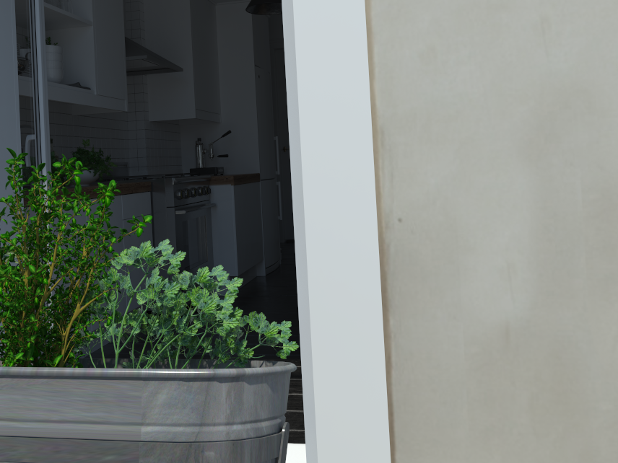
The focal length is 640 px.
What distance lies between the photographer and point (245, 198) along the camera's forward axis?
195 inches

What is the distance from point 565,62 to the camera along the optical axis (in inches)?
52.7

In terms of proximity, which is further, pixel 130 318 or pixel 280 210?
pixel 280 210

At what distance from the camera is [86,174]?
3.48m

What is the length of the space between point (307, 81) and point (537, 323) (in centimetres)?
75

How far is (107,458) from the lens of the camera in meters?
0.51

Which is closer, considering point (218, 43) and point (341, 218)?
point (341, 218)

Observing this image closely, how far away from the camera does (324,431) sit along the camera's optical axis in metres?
1.62

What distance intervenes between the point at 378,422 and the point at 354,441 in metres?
0.08

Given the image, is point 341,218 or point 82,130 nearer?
point 341,218

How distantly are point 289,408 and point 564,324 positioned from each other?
1390mm

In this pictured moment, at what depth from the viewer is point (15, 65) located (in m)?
10.0

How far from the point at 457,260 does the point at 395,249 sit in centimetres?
13

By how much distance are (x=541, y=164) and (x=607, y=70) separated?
9.4 inches

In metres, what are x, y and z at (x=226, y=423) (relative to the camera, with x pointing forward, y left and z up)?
(0.51, 0.06, -0.15)

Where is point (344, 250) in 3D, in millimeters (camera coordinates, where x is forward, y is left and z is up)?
(1559, -86, -45)

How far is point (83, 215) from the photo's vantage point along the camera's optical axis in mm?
3197

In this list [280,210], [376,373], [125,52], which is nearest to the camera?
[376,373]

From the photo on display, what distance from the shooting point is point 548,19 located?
4.37 ft

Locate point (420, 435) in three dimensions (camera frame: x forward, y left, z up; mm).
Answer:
(1485, -245, -447)

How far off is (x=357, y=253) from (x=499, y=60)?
55 centimetres

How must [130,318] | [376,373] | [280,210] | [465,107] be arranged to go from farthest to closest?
[280,210] > [376,373] > [465,107] > [130,318]

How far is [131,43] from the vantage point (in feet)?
13.3
